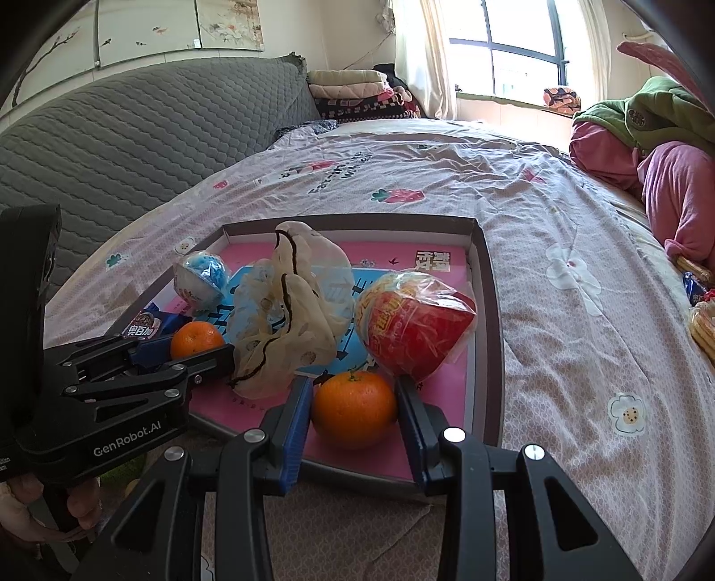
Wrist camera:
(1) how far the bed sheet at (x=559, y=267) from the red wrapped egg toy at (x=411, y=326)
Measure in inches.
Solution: 8 in
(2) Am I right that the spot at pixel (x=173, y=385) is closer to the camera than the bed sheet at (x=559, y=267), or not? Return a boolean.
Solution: True
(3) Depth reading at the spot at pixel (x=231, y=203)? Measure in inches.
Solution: 17 in
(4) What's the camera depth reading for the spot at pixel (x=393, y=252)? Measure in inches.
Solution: 10 in
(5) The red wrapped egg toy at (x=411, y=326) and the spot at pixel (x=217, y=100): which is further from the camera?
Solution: The spot at pixel (x=217, y=100)
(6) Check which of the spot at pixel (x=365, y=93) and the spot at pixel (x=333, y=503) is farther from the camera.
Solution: The spot at pixel (x=365, y=93)
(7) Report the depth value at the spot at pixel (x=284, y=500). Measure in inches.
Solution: 4 in
